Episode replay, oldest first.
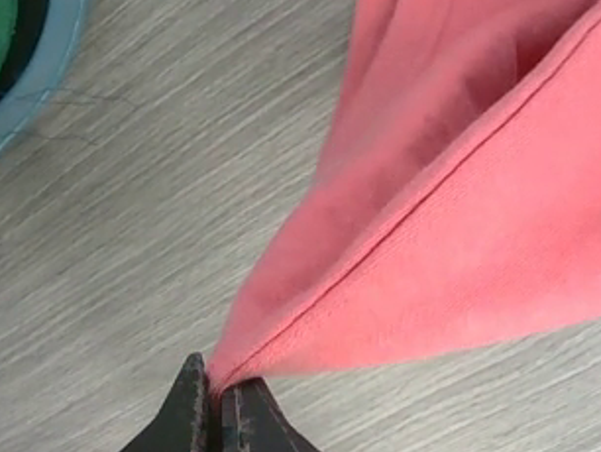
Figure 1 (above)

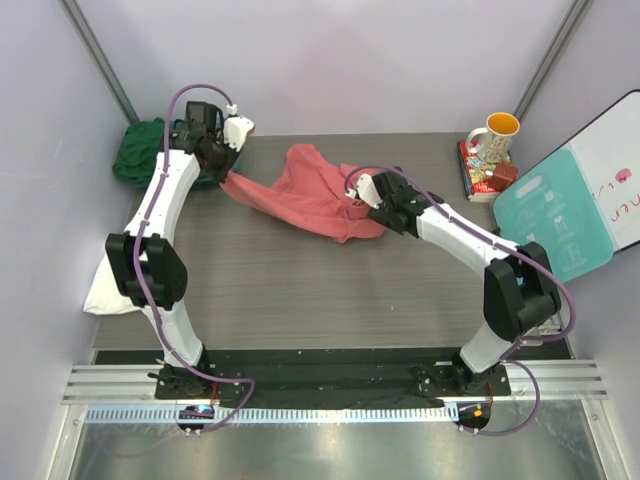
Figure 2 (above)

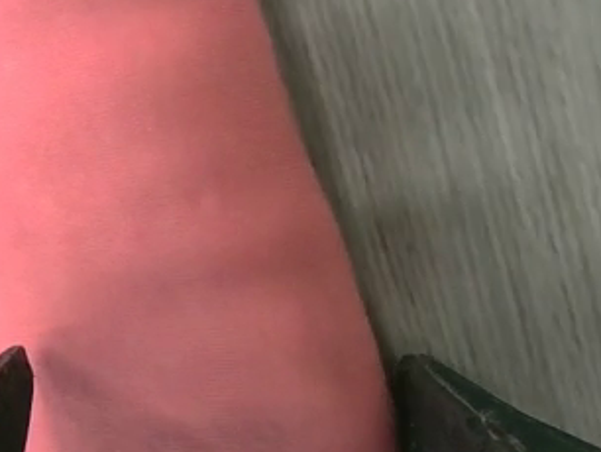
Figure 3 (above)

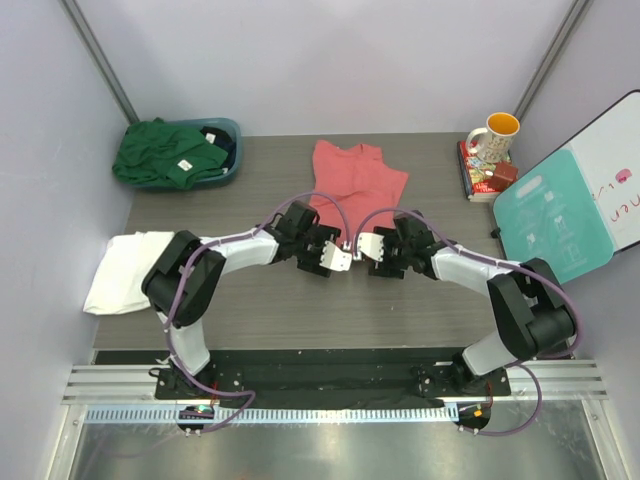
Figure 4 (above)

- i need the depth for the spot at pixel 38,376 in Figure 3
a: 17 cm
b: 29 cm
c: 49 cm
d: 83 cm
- a: 17 cm
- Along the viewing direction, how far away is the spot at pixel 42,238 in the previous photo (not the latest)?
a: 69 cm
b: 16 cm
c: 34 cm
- b: 16 cm
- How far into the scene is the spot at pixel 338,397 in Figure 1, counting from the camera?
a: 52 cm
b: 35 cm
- b: 35 cm
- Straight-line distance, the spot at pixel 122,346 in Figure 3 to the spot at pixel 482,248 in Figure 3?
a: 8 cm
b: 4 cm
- a: 8 cm
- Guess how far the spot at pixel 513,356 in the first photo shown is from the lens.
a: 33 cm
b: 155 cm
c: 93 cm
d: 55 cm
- a: 33 cm
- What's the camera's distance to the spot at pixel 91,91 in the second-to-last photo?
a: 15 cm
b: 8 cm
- a: 15 cm
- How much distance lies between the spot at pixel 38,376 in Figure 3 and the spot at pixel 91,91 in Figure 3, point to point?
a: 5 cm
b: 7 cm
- b: 7 cm
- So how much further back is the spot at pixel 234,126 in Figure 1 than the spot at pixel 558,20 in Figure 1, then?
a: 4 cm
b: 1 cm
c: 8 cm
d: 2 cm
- c: 8 cm
